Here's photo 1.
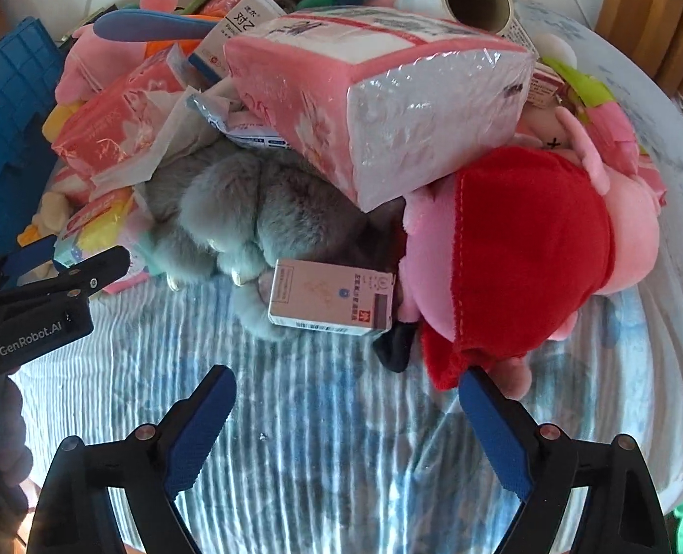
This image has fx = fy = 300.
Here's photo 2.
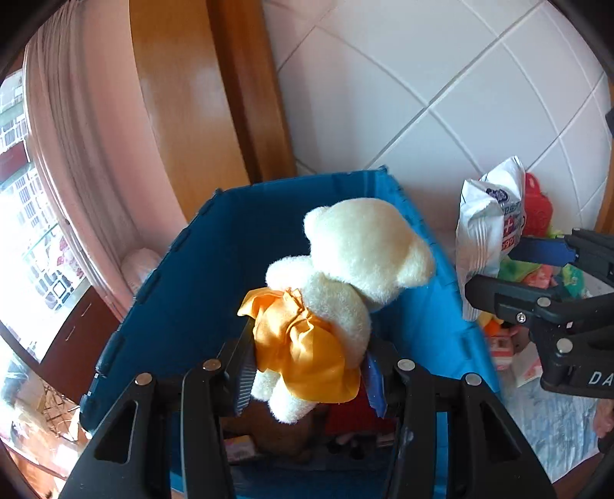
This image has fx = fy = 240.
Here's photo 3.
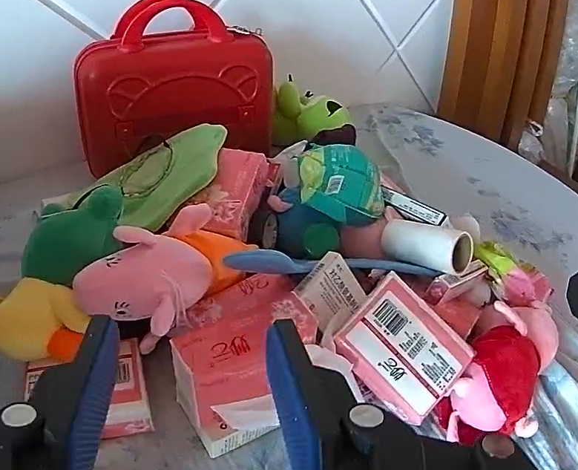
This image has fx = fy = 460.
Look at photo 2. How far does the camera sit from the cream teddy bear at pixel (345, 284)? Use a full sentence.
In camera coordinates, the cream teddy bear at pixel (345, 284) has a depth of 10.0 cm.
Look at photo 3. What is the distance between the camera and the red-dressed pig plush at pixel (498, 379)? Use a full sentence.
The distance between the camera and the red-dressed pig plush at pixel (498, 379) comes out to 36.6 cm.
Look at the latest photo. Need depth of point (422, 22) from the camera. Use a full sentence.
As far as I can tell, point (422, 22) is 95.8 cm from the camera.
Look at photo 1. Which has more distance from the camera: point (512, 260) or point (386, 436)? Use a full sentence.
Comparing how far point (386, 436) and point (512, 260) are from the camera, the farther is point (386, 436).
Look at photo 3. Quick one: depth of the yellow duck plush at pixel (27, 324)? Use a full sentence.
The yellow duck plush at pixel (27, 324) is at a depth of 35.1 cm.
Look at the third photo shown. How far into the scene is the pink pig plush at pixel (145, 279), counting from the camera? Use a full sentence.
From the lens, the pink pig plush at pixel (145, 279) is about 36.5 cm away.
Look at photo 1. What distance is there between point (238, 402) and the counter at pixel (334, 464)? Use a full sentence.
The segment joining point (238, 402) and the counter at pixel (334, 464) has a length of 6.9 cm.
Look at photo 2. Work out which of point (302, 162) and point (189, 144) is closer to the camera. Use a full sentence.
Of point (302, 162) and point (189, 144), the lower depth value goes to point (189, 144).
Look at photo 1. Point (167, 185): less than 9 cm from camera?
no
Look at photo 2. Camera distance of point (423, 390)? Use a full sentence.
The depth of point (423, 390) is 6.1 cm.
